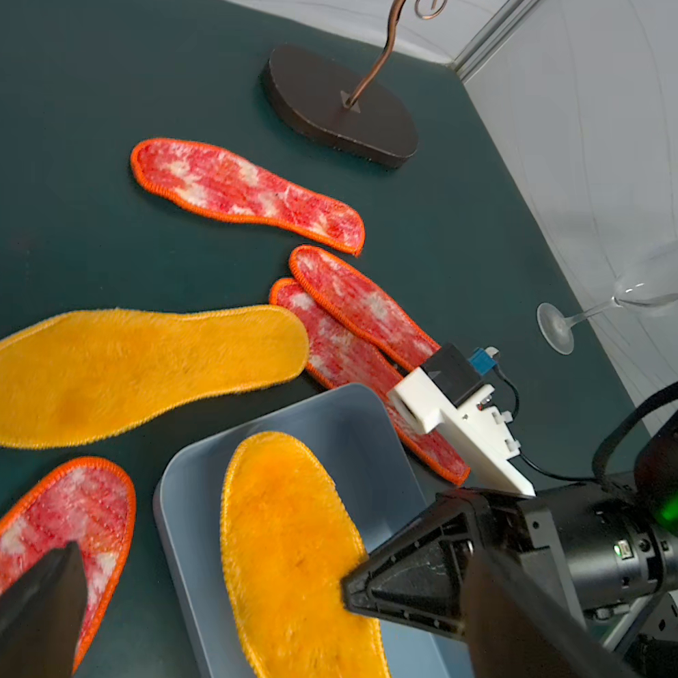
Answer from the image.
Input: Please say distance from gripper finger tip until the crosswise yellow insole at column 90, row 372. Give it in cm. Round it.
Output: Approx. 23 cm.
